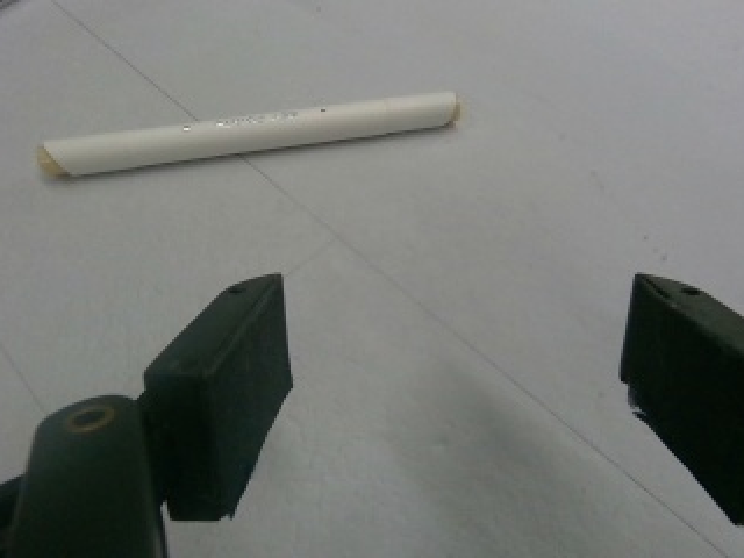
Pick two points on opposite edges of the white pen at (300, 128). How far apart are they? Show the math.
Real size ≈ 14.7 cm
Edge pixels: (40, 161), (460, 109)
Size in the image = √((460 − 40)² + (161 − 109)²) = 423 px
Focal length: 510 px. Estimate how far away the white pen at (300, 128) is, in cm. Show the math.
Distance = focal length × real size ÷ size in the image = 510 × 14.7 ÷ 423 = 17.7 cm
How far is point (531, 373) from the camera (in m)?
0.14
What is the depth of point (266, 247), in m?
0.16
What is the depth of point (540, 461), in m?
0.13
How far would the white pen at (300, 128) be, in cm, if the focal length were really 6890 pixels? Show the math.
Distance = focal length × real size ÷ size in the image = 6890 × 14.7 ÷ 423 = 239.4 cm
